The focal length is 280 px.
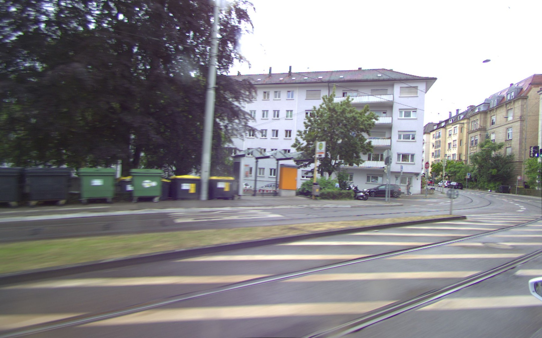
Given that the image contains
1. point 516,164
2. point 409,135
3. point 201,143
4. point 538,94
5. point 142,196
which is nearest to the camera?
point 142,196

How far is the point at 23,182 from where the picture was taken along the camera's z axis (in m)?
10.4

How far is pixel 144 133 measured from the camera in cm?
1312

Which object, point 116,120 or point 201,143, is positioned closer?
point 116,120

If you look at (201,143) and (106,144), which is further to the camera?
(201,143)

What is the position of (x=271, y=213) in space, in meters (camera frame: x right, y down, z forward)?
(-0.08, 1.61, 10.94)

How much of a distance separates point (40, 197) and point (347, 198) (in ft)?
52.2

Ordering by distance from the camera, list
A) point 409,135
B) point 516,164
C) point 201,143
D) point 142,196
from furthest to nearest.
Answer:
point 516,164, point 409,135, point 201,143, point 142,196

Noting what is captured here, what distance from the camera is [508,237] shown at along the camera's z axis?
24.1 ft

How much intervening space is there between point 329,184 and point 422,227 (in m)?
12.0

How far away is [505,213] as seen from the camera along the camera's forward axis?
43.6ft

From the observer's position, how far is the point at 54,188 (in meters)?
10.4

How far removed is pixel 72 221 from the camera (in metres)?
8.86

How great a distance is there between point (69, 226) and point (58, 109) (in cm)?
616

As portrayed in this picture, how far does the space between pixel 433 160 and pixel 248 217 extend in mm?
80046

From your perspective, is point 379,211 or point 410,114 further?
point 410,114

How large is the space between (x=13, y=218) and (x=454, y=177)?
7880 centimetres

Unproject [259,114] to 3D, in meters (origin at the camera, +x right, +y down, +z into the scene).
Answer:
(-2.10, -8.23, 42.26)

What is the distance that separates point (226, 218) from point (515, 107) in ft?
217

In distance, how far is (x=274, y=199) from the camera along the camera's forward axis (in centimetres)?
1538

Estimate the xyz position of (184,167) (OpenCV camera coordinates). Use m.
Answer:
(-5.36, -0.20, 16.76)

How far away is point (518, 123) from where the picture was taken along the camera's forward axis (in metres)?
52.6

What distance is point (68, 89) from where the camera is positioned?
1127cm
